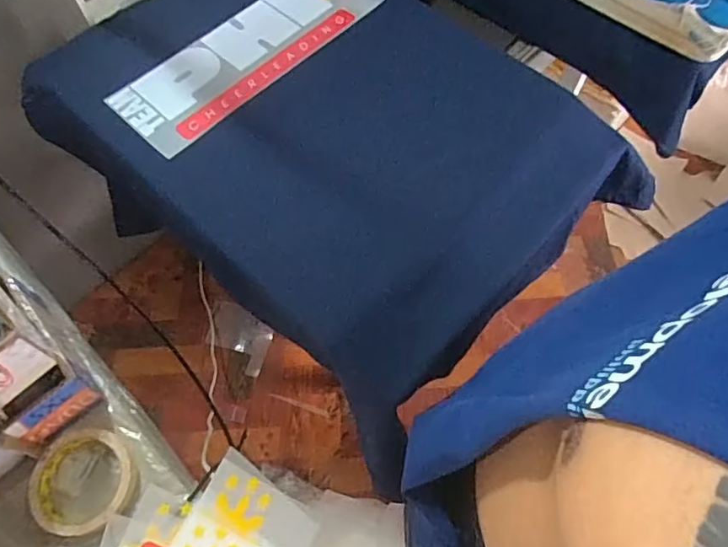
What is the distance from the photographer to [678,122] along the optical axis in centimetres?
71.4

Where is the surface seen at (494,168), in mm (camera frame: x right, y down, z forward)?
(140, -115, 581)

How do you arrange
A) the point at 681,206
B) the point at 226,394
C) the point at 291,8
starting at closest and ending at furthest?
the point at 291,8 → the point at 226,394 → the point at 681,206

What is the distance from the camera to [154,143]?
579mm

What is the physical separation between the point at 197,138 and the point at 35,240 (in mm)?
966

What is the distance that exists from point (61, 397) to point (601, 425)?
51.0 centimetres

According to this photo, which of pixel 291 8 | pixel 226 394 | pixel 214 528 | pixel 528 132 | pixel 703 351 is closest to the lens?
pixel 703 351

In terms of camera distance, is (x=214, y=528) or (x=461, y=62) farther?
(x=461, y=62)

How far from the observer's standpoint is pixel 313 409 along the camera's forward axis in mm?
1358

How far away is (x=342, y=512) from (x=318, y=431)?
474mm

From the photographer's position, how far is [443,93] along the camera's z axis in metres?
0.621

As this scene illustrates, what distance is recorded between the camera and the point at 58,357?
0.536 meters

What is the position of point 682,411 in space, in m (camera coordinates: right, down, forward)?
(0.100, 0.042, 0.176)

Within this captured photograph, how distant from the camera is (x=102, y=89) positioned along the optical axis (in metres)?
0.616

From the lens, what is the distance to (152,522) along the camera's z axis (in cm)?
53.7

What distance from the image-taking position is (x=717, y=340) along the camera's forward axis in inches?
7.54

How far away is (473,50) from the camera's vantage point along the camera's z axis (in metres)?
0.671

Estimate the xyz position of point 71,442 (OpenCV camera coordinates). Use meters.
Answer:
(-0.300, 0.171, 0.568)

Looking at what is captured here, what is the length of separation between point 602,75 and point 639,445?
27.96 inches

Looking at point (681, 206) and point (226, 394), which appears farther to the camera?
point (681, 206)

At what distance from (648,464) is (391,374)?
0.357 metres

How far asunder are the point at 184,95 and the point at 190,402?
952 millimetres

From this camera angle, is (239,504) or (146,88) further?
(146,88)
